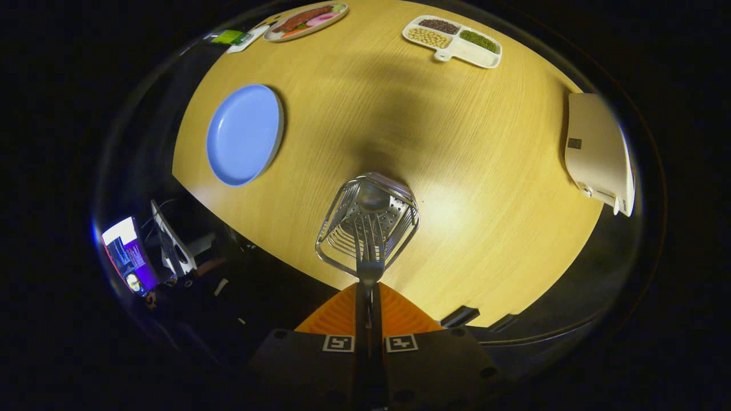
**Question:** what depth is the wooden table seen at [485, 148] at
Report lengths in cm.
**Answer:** 20.3

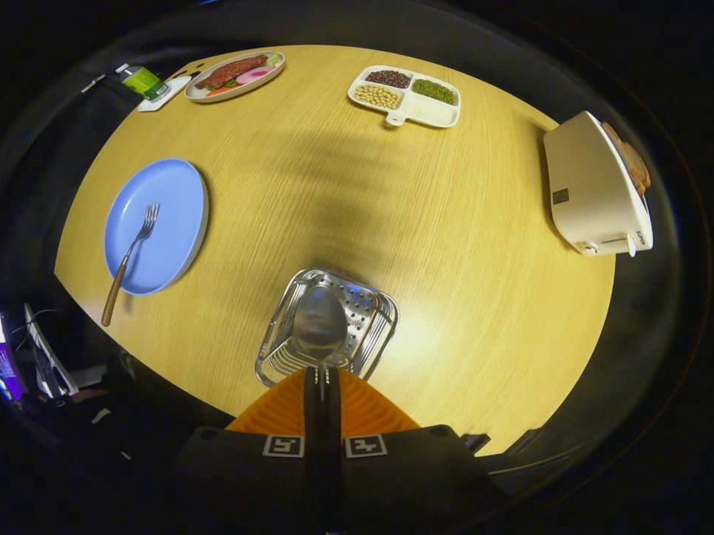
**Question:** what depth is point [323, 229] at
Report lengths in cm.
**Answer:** 25.9

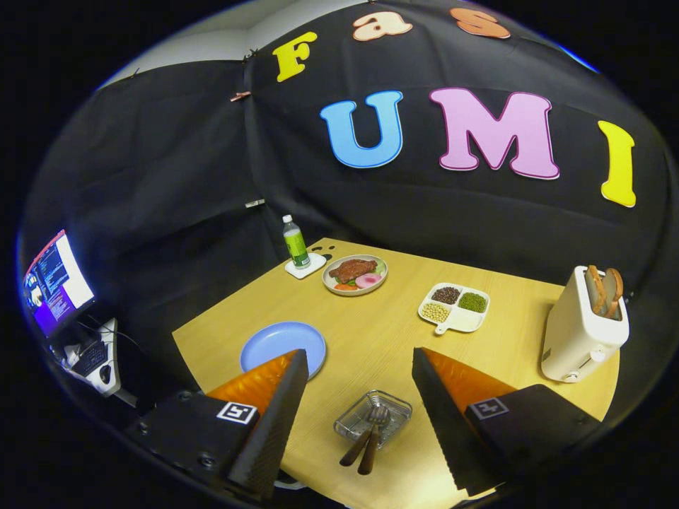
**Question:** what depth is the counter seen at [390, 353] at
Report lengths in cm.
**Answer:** 42.5

